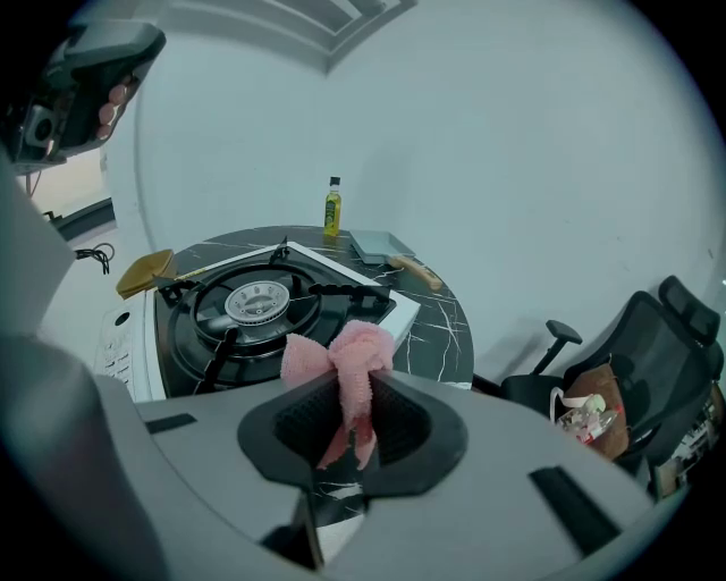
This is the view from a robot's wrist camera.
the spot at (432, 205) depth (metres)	0.677
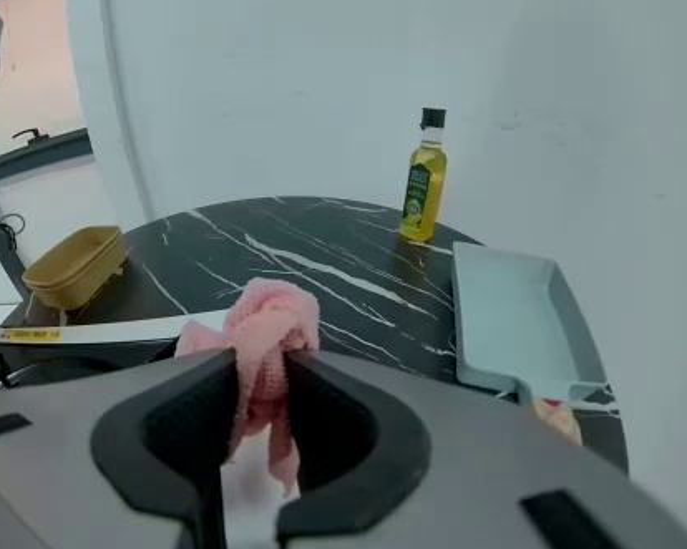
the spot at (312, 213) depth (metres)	0.497
